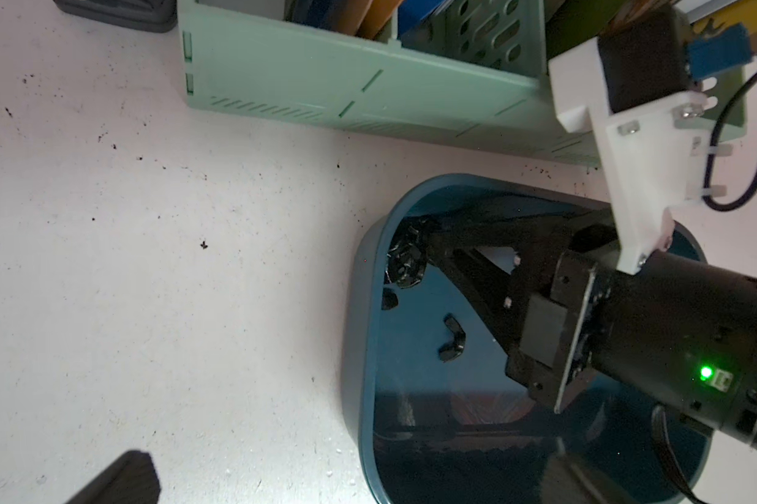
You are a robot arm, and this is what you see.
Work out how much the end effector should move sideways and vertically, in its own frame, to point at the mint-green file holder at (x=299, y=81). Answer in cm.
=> 2.3 cm left, 6.5 cm up
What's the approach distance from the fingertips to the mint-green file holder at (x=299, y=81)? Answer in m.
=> 0.139 m
